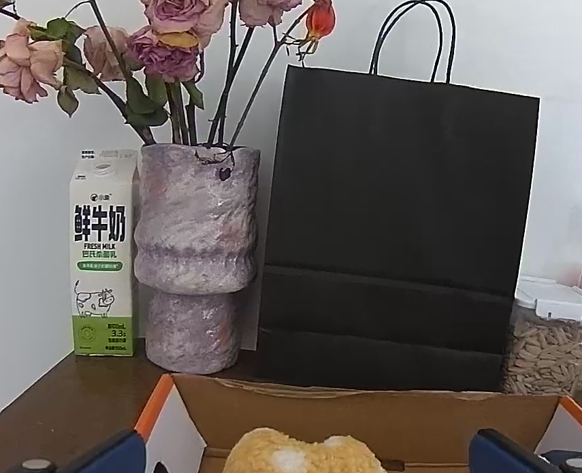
Prompt: Estimate the camera's range to the spot at pixel [460, 343].
Response: Around 482 mm.

Prompt: Is the spot at pixel [259, 354] or the spot at pixel [220, 14] the nearer one?
Response: Should be the spot at pixel [220, 14].

Prompt: the spot at pixel [450, 418] or the spot at pixel [343, 47] nearer to camera
Response: The spot at pixel [450, 418], it seems.

Prompt: Does the spot at pixel [45, 340] fall at a range of less than 360 mm from the camera?
Response: No.

